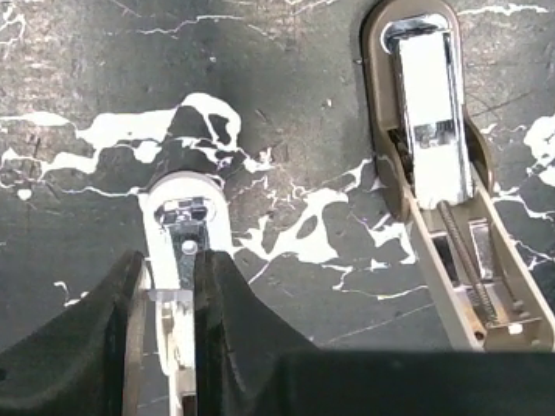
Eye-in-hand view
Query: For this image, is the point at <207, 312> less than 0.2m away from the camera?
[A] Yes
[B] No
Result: [A] Yes
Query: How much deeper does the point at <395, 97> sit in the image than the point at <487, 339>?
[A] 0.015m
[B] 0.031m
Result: [B] 0.031m
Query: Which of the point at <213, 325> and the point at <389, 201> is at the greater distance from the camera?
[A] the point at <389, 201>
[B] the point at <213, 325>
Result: [A] the point at <389, 201>
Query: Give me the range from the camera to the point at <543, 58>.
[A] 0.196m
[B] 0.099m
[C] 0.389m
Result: [A] 0.196m
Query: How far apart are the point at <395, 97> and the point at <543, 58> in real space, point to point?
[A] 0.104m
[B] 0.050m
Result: [B] 0.050m
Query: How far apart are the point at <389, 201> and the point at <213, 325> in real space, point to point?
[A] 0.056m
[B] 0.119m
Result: [B] 0.119m
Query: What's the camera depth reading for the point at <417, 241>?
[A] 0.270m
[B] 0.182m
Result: [B] 0.182m
